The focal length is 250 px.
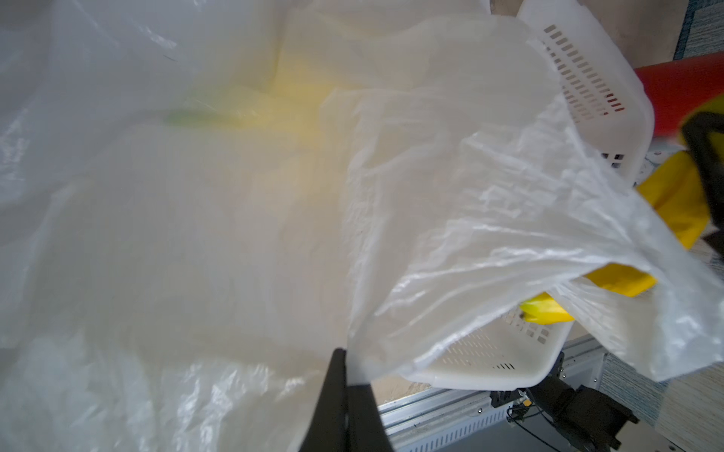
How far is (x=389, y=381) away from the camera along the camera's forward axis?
37.0 cm

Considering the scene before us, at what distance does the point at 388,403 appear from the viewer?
0.378 meters

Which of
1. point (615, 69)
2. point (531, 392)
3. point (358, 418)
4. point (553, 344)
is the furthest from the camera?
point (531, 392)

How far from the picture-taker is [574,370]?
0.580m

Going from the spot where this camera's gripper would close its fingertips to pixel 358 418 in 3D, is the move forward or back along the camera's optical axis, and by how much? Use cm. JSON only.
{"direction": "back", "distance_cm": 3.2}

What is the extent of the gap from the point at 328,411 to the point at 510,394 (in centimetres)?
59.1

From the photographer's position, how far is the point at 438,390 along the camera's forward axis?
412mm

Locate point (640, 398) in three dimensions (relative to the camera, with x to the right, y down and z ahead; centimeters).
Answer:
(67.1, 38.7, 58.5)

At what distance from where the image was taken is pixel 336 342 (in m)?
0.273

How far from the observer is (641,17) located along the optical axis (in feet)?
1.331

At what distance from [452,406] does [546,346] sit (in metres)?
0.200

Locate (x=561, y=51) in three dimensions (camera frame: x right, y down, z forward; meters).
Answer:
(0.225, -0.167, 0.267)

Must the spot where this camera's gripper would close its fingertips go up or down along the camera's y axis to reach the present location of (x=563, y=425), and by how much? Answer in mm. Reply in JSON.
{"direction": "down", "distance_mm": 263}

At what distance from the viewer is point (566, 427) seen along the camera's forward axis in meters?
0.407

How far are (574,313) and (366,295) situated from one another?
13.2cm

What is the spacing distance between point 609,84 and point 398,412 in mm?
485

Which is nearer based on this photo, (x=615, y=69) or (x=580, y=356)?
(x=615, y=69)

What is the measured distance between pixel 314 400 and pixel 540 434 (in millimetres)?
619

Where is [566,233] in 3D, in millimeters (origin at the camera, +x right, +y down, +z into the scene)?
(62, 4, 72)

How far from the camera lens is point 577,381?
0.597 metres

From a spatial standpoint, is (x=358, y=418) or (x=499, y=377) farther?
(x=499, y=377)

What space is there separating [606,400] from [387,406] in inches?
13.79

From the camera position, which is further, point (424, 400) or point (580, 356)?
point (580, 356)

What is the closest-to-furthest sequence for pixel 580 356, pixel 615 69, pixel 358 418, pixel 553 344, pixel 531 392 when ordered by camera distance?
pixel 358 418
pixel 615 69
pixel 553 344
pixel 531 392
pixel 580 356

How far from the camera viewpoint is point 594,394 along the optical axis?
41.0cm

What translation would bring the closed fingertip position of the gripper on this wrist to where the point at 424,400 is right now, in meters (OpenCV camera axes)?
(0.119, 0.222, 0.309)

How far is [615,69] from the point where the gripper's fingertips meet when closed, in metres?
0.386
